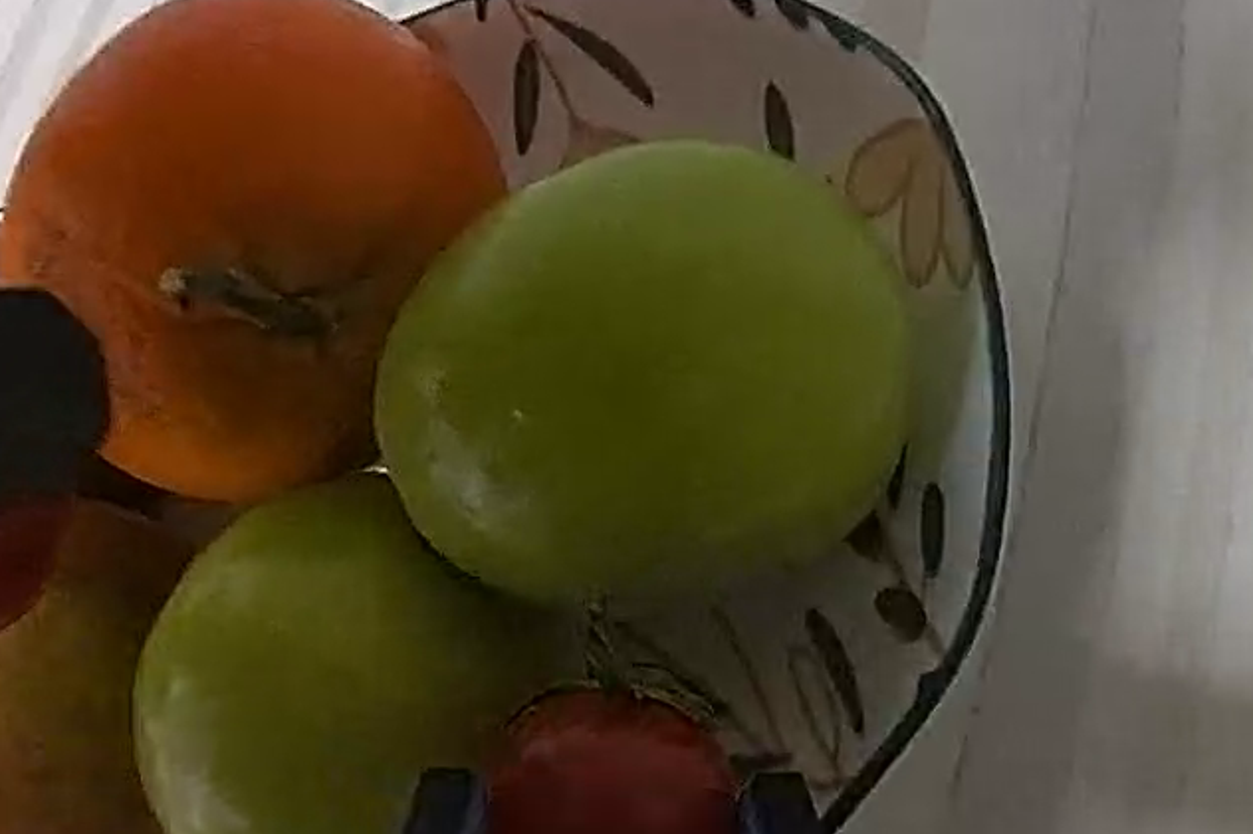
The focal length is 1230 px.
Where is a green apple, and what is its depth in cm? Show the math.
Pixel: (643, 389)
Edge pixels: (377, 391), (906, 350)
Span in pixels = √((906 - 377)² + (391 - 350)²) = 531 px
Physical span ≈ 5.8 cm
Distance from the camera = focal length · physical span / span in pixels = 1230 · 5.8 / 531 = 13.4 cm
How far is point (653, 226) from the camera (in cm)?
12.5
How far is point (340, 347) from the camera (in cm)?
14.4
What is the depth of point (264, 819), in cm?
13.9
